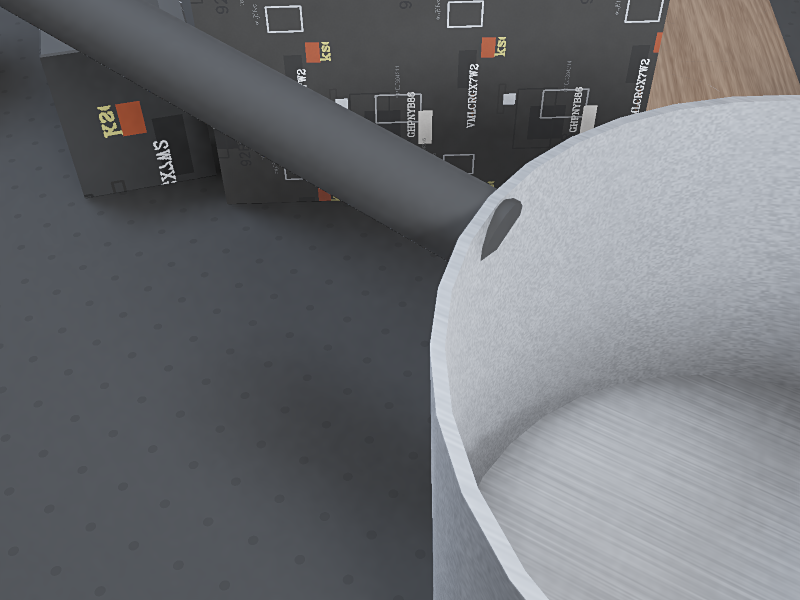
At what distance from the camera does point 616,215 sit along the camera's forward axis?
0.254 m

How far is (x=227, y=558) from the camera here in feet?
0.877

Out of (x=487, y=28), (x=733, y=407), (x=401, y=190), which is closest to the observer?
(x=401, y=190)

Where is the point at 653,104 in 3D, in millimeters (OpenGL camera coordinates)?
(133, 103, -456)

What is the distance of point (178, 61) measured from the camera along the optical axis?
231 mm

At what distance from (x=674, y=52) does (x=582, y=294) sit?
285mm

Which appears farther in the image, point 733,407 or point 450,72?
point 450,72

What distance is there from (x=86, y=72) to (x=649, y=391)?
0.258 m

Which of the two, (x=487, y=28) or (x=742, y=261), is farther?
(x=487, y=28)

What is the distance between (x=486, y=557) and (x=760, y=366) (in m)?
0.199

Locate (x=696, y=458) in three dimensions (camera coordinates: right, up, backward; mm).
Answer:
(98, -53, -288)

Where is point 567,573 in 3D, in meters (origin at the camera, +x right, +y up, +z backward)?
(0.050, -0.081, -0.258)

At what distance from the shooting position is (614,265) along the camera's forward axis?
0.881 feet

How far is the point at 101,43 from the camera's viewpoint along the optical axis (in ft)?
0.785

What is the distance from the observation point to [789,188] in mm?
259

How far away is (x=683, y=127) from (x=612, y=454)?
0.111 metres

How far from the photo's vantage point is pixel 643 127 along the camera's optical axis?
0.236 m

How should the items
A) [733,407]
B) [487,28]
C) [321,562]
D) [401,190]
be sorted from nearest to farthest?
[401,190], [321,562], [733,407], [487,28]

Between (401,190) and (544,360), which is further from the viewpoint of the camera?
(544,360)

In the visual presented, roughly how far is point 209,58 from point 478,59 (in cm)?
15.1

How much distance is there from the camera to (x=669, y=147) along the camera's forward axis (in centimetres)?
24.5

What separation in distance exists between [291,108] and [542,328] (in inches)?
4.01

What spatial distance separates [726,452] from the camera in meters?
0.290
